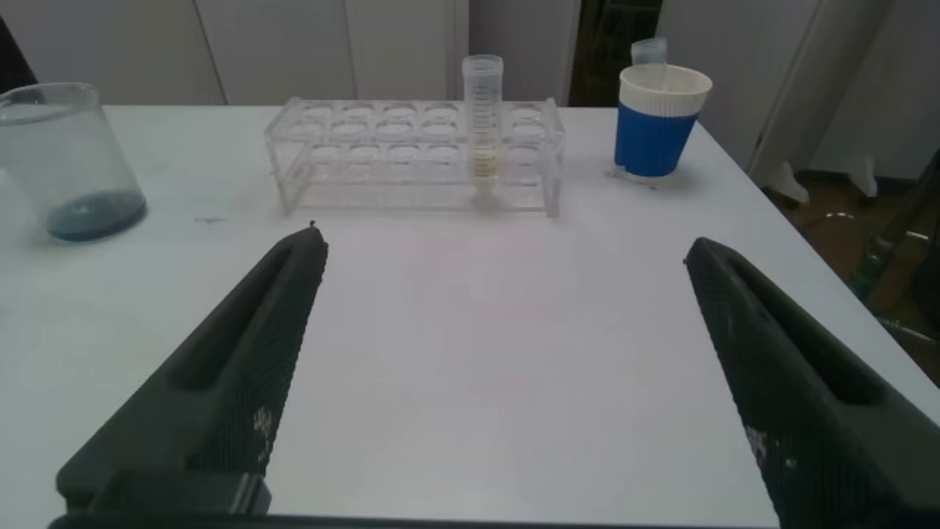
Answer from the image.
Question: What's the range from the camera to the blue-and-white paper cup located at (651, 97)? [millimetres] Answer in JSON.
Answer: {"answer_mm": 400}

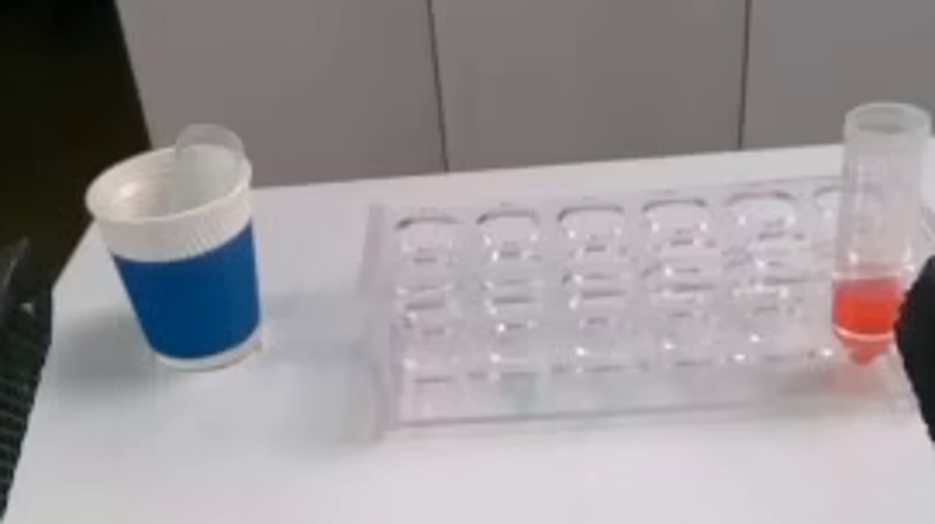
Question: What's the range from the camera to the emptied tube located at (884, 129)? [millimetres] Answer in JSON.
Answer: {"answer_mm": 422}

